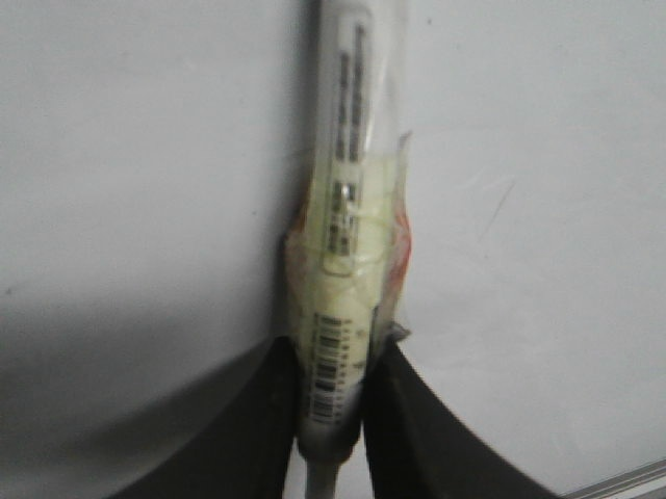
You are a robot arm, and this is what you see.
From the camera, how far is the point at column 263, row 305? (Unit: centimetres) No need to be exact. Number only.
12
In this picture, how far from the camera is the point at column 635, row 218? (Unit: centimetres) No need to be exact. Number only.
15
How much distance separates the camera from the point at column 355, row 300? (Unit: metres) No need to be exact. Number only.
0.10
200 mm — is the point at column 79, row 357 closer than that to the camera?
Yes
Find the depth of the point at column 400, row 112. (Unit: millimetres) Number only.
108
